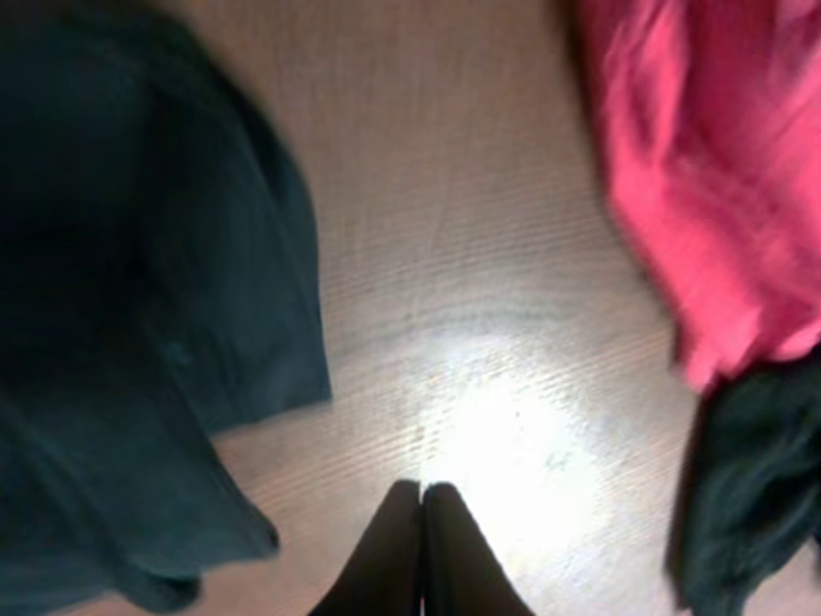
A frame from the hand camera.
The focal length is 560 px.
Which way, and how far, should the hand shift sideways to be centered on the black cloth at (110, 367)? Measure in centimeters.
6.5 cm to the left, more or less.

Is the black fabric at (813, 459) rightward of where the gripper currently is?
yes

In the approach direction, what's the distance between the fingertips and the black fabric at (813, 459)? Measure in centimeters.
About 12.4 cm, forward only.

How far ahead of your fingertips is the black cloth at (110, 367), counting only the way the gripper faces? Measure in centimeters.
2.7 cm or so.

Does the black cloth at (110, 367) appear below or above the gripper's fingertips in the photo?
In the photo, the black cloth at (110, 367) is above the gripper's fingertips.

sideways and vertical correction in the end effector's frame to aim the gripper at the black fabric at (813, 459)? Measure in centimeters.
You'd move 17.3 cm to the right and 9.3 cm down.

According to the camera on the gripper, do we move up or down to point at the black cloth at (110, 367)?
In the picture, up.

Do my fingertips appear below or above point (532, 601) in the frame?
In the frame, the fingertips are above point (532, 601).

